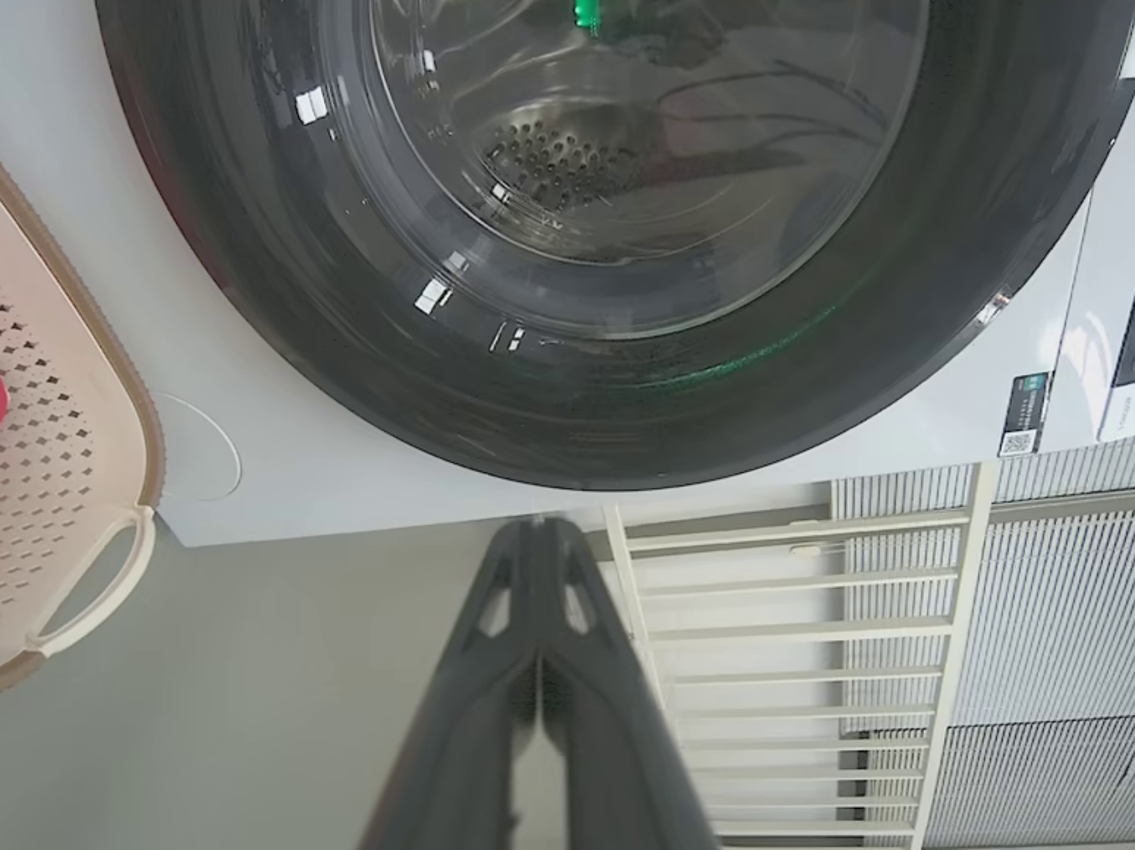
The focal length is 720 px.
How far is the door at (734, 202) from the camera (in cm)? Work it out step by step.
Real size ≈ 43.5 cm
Opposite edges: (164, 202), (1082, 202)
Size in the image = 1082 - 164 = 918 px
Depth = focal length × real size / size in the image = 720 × 43.5 / 918 = 34.1 cm
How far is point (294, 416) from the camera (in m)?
0.490
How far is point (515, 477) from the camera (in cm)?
45.0
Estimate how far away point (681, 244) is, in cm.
41.6
